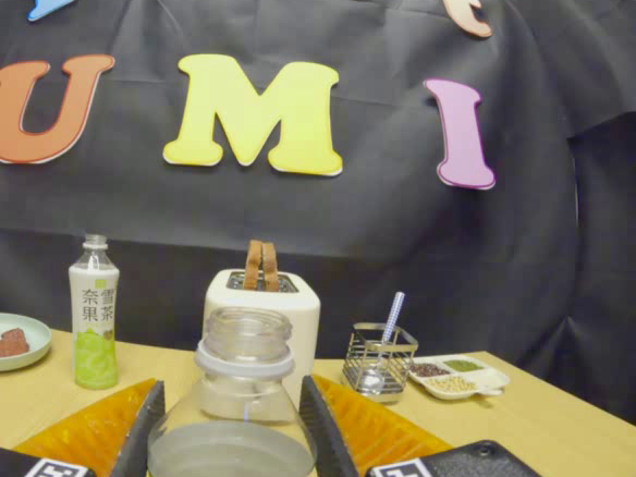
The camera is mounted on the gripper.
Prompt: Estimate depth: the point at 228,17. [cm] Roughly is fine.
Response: 62 cm

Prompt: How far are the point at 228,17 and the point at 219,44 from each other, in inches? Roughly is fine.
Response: 4 in

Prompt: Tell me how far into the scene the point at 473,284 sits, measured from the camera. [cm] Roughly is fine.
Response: 73 cm

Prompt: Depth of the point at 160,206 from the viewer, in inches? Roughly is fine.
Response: 23 in

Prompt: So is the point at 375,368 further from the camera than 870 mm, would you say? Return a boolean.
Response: False

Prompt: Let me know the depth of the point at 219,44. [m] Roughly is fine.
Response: 0.62 m

